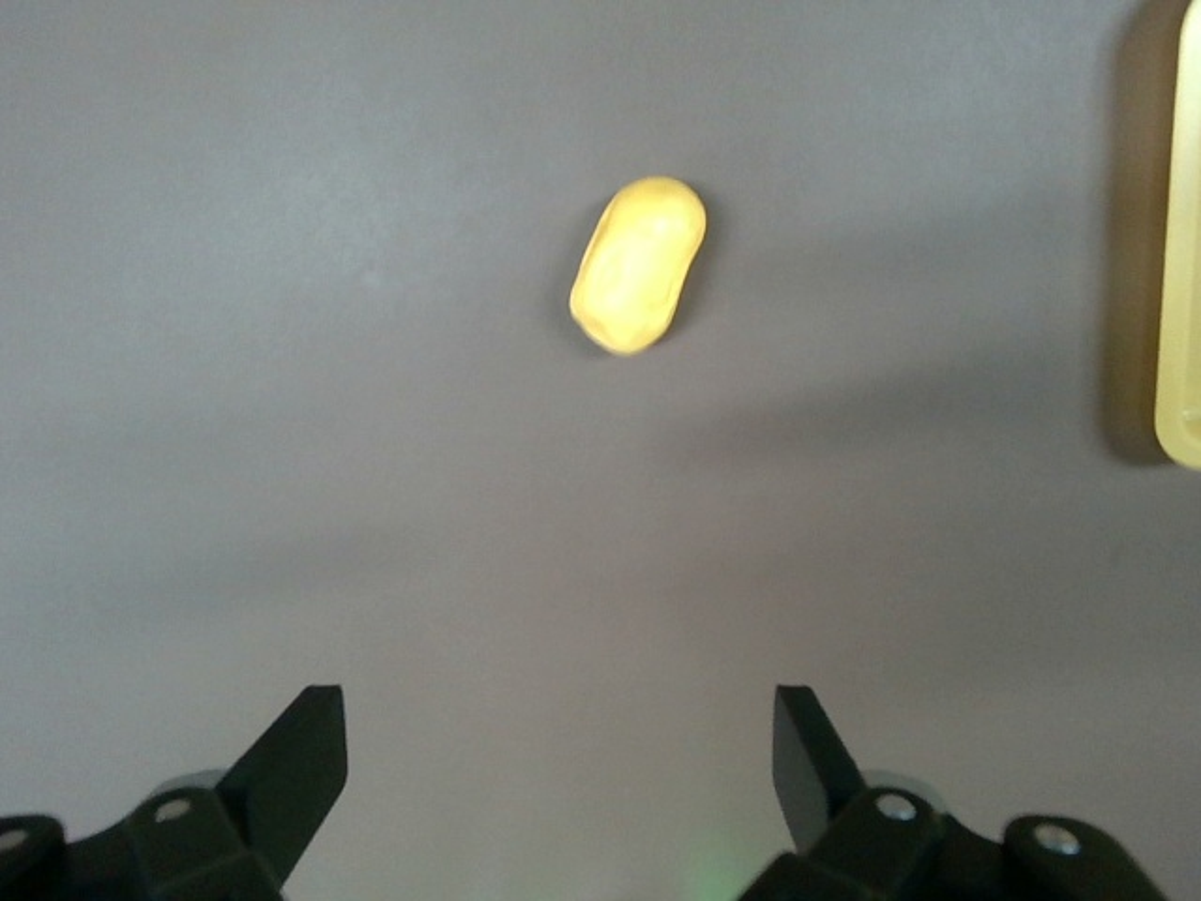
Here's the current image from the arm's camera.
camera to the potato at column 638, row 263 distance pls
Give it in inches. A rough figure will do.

15

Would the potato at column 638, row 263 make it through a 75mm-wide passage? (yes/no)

yes

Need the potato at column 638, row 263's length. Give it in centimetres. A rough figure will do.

10

